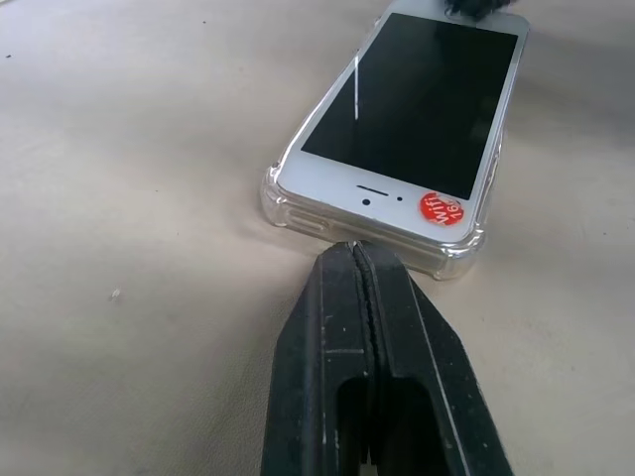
[request] Need the farther of the spot at pixel (419, 220) and the spot at pixel (211, 432) from the camera.
[reply] The spot at pixel (419, 220).
[request] What's the distance to the spot at pixel (294, 165) from the camera position?
[reply] Roughly 11.2 cm.
[request] Could you tell me how far apart the spot at pixel (419, 220) and the spot at pixel (217, 353) really are?
[reply] Roughly 6.0 cm.
